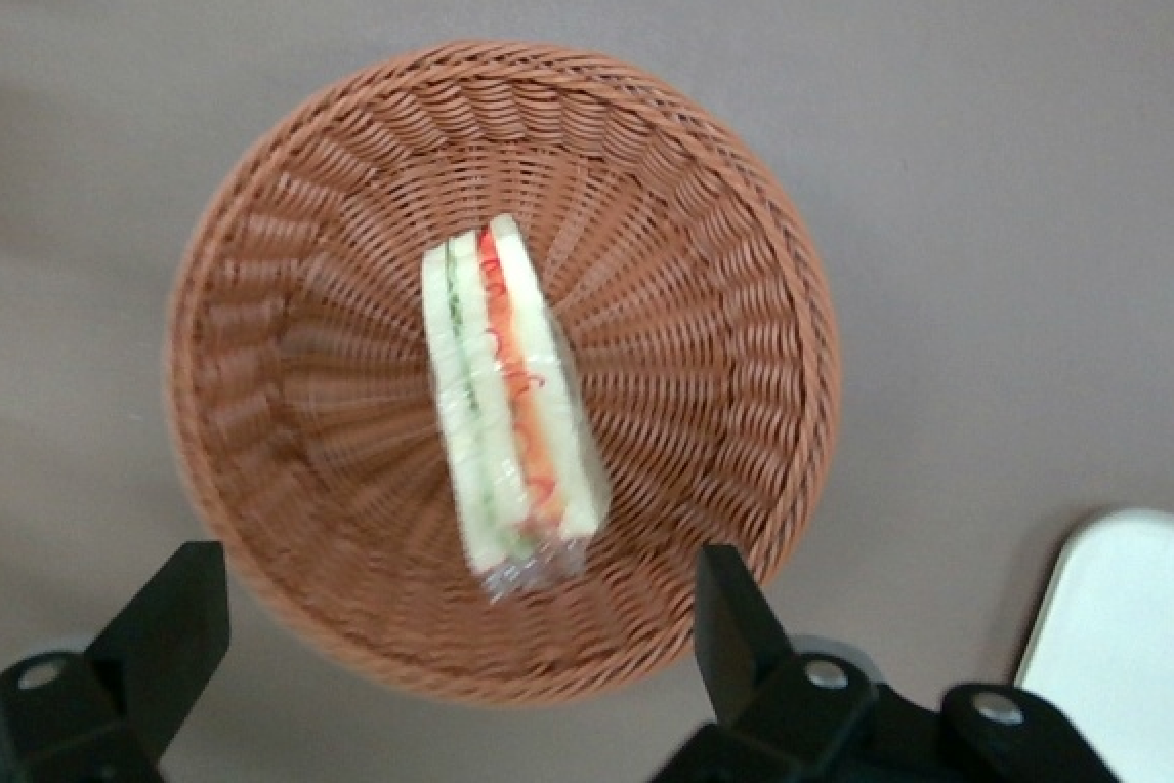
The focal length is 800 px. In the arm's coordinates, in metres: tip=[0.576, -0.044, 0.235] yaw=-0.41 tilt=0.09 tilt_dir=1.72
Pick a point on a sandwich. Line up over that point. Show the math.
Sandwich: pixel (507, 404)
Spot straight below the gripper: (508, 414)
Gap right in the picture ≈ 0.000 m
Gap up in the picture ≈ 0.003 m
Picture right, in the arm's axes = (cos(yaw), sin(yaw)) = (cos(-0.41), sin(-0.41)) = (0.917, -0.399)
Picture up, in the arm's axes = (-sin(yaw), cos(yaw)) = (0.399, 0.917)
Move = gap right × picture right + gap up × picture up = 0.000 × (0.917, -0.399) + 0.003 × (0.399, 0.917) = (0.001, 0.003) m
Target = tip + move = (0.576, -0.044) + (0.001, 0.003) = (0.577, -0.041) m
Distance to move = √(0.001² + 0.003²) = 0.003 m
Lined up before the move (within 0.02 m)? 0.003 < 0.02, so yes
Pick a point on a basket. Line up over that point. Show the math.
Basket: pixel (296, 314)
Spot straight below the gripper: (508, 414)
Gap right in the picture ≈ -0.109 m
Gap up in the picture ≈ 0.028 m
Picture right, in the arm's axes = (cos(yaw), sin(yaw)) = (cos(-0.41), sin(-0.41)) = (0.917, -0.399)
Picture up, in the arm's axes = (-sin(yaw), cos(yaw)) = (0.399, 0.917)
Move = gap right × picture right + gap up × picture up = -0.109 × (0.917, -0.399) + 0.028 × (0.399, 0.917) = (-0.089, 0.069) m
Target = tip + move = (0.576, -0.044) + (-0.089, 0.069) = (0.487, 0.025) m
Distance to move = √((-0.089)² + 0.069²) = 0.113 m
Lined up before the move (within 0.02 m)? 0.113 ≥ 0.02, so no
